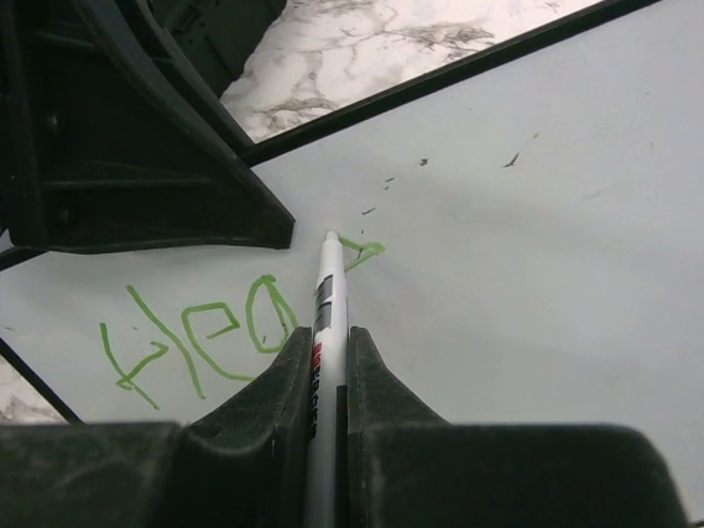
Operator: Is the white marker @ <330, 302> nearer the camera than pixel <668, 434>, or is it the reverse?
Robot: the white marker @ <330, 302>
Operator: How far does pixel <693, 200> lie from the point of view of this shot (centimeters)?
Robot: 18.0 cm
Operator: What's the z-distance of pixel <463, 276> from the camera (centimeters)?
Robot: 19.4 cm
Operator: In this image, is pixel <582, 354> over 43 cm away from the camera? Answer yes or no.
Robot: no
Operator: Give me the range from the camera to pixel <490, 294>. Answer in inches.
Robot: 7.8 in
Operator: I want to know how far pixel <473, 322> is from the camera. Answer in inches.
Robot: 8.1 in
